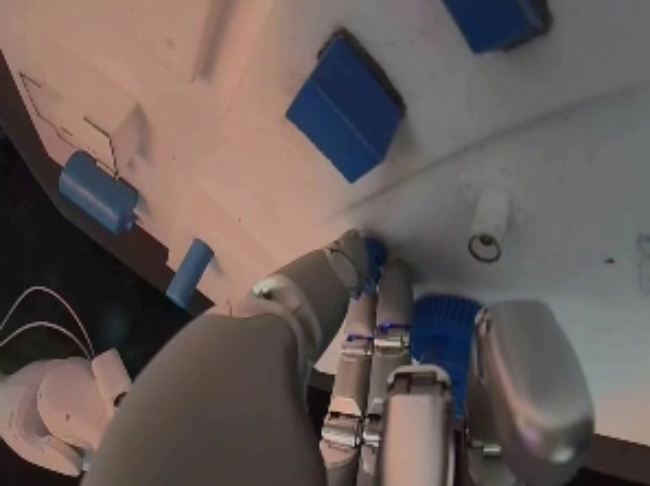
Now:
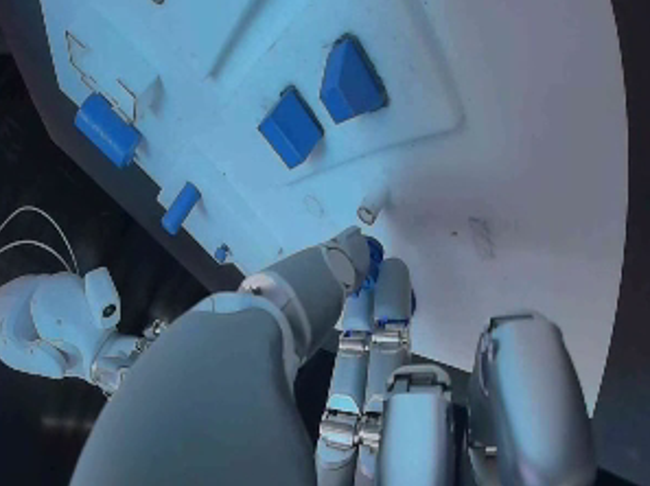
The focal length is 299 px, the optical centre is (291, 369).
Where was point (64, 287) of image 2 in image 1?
[73, 375]
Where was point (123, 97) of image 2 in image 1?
[98, 142]
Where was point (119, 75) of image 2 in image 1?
[85, 112]
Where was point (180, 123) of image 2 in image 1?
[175, 163]
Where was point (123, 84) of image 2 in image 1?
[92, 122]
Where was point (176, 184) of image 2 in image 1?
[182, 243]
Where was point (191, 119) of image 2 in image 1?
[187, 152]
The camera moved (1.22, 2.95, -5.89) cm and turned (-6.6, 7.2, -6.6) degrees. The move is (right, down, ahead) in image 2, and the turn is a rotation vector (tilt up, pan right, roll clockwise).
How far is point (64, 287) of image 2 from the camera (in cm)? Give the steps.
In image 1: (73, 375)
Lens distortion: too large to triangulate
Depth ≈ 30.6 cm
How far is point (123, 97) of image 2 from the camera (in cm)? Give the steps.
In image 1: (98, 142)
Lens distortion: too large to triangulate
Depth ≈ 15.0 cm
